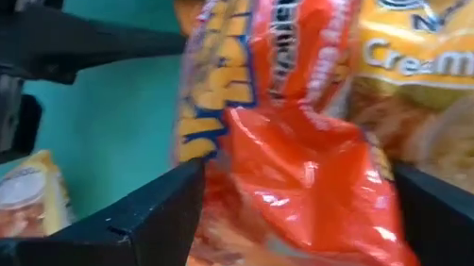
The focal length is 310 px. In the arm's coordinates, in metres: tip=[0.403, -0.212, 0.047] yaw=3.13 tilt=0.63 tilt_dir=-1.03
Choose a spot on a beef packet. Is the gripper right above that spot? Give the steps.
Beef packet: pixel (300, 218)
Where the gripper would land: (300, 175)
Offset right in the picture ≈ 0.007 m
Offset up in the picture ≈ -0.011 m
Picture right, in the arm's axes = (cos(yaw), sin(yaw)) = (cos(3.13), sin(3.13)) = (-1.000, 0.012)
Picture up, in the arm's axes = (-sin(yaw), cos(yaw)) = (-0.012, -1.000)
Move = offset right × picture right + offset up × picture up = 0.007 × (-1.000, 0.012) + (-0.011) × (-0.012, -1.000) = (-0.007, 0.011) m
Goal = tip + move = (0.403, -0.212) + (-0.007, 0.011) = (0.396, -0.201) m
Distance to move = √((-0.007)² + 0.011²) = 0.013 m
Lined up (within 0.02 m)? 0.013 < 0.02, so yes
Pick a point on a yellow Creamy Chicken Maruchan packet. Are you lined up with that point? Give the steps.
Yellow Creamy Chicken Maruchan packet: pixel (462, 95)
Where the gripper would land: (300, 175)
Offset right in the picture ≈ 0.052 m
Offset up in the picture ≈ 0.024 m
Picture right, in the arm's axes = (cos(yaw), sin(yaw)) = (cos(3.13), sin(3.13)) = (-1.000, 0.012)
Picture up, in the arm's axes = (-sin(yaw), cos(yaw)) = (-0.012, -1.000)
Move = offset right × picture right + offset up × picture up = 0.052 × (-1.000, 0.012) + 0.024 × (-0.012, -1.000) = (-0.052, -0.023) m
Goal = tip + move = (0.403, -0.212) + (-0.052, -0.023) = (0.351, -0.235) m
Distance to move = √((-0.052)² + (-0.023)²) = 0.057 m
Lined up (within 0.02 m)? 0.057 ≥ 0.02, so no
